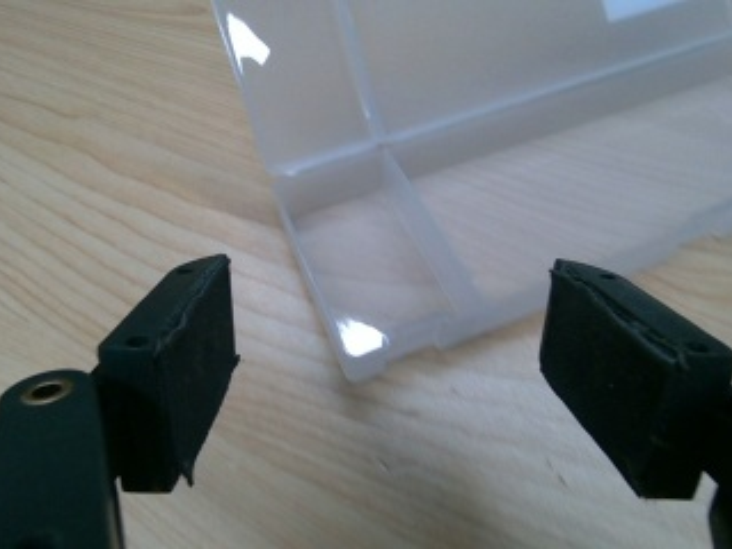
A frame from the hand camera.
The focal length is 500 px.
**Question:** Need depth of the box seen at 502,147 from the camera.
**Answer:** 7.9 inches

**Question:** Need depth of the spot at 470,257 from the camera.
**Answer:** 6.9 inches

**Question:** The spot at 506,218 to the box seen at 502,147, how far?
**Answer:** 1.4 inches

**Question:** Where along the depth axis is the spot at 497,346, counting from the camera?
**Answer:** 6.1 inches

